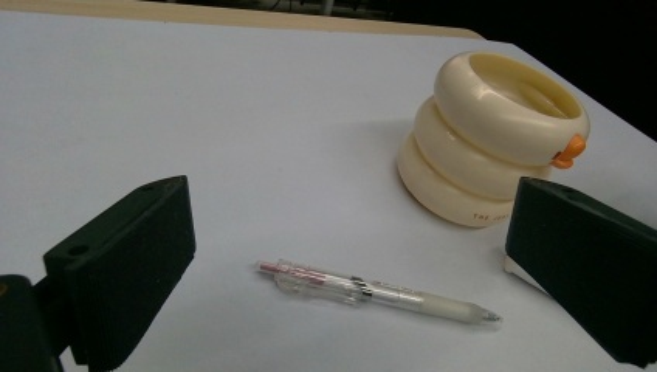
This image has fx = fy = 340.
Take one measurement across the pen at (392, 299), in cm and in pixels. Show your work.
Actual span ≈ 14.8 cm
Edges: (259, 270), (495, 323)
Apparent span = √((495 − 259)² + (323 − 270)²) = 242 px
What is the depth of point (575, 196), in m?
0.080
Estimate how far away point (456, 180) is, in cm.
22.7
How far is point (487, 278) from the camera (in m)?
0.230
